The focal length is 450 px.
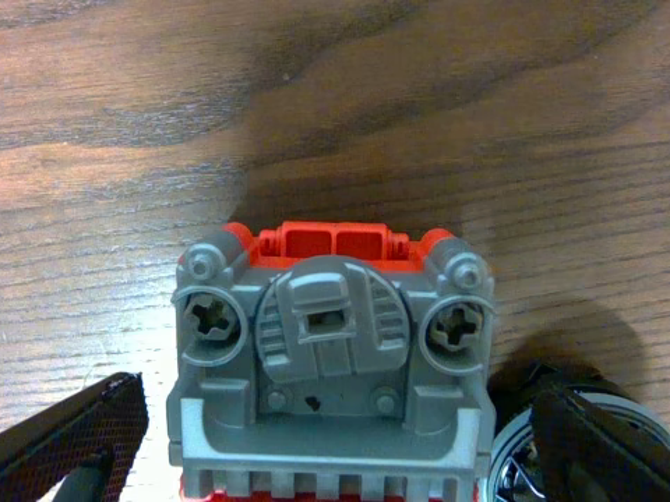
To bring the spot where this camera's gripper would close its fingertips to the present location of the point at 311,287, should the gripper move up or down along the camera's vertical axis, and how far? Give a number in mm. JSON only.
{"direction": "up", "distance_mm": 29}

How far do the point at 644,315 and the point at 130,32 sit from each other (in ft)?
0.535

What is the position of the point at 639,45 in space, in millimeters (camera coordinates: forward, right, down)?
(115, 79, -53)

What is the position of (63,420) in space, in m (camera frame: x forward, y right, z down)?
(0.075, -0.045, 0.028)

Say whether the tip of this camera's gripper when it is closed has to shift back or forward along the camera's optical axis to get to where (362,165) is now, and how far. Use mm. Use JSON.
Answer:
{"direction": "forward", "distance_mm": 29}

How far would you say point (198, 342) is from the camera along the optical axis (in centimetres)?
7.4

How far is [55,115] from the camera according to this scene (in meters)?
0.123

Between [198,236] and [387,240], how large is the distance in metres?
0.063

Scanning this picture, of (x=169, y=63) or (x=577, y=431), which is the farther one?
(x=169, y=63)

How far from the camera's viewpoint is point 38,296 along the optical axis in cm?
13.4

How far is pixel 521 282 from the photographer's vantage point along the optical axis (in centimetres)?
12.9

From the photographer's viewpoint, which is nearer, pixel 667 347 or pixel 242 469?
pixel 242 469

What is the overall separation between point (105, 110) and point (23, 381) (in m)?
0.088

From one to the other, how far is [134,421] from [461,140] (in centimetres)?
10.4

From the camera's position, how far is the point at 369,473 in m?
0.072

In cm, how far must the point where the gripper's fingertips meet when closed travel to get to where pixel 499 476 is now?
5.6

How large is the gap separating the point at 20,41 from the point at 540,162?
14.4cm

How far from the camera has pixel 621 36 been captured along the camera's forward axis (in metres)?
0.115

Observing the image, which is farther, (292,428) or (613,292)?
(613,292)

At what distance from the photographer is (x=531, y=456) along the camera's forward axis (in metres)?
0.118

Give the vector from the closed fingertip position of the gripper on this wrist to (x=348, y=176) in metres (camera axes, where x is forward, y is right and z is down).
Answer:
(0.030, 0.004, -0.055)

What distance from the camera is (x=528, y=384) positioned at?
13.3 cm

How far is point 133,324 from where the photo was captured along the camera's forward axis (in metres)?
0.135

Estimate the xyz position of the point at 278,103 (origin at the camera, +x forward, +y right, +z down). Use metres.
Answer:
(0.121, -0.015, -0.040)

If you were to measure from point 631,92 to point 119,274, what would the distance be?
0.150 meters
